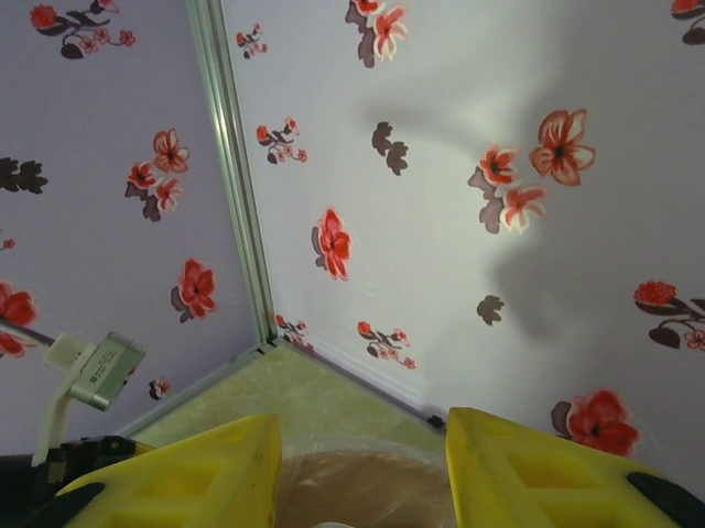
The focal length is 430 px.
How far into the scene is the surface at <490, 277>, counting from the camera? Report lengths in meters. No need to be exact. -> 0.50 meters.
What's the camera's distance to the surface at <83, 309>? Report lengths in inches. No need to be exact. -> 25 inches.
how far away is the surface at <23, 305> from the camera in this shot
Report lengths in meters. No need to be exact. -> 0.58 meters.
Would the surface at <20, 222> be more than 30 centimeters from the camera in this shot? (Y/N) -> Y.
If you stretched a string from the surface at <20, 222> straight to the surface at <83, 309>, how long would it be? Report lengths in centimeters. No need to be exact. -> 15 centimeters.
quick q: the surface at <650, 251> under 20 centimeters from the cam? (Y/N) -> N.
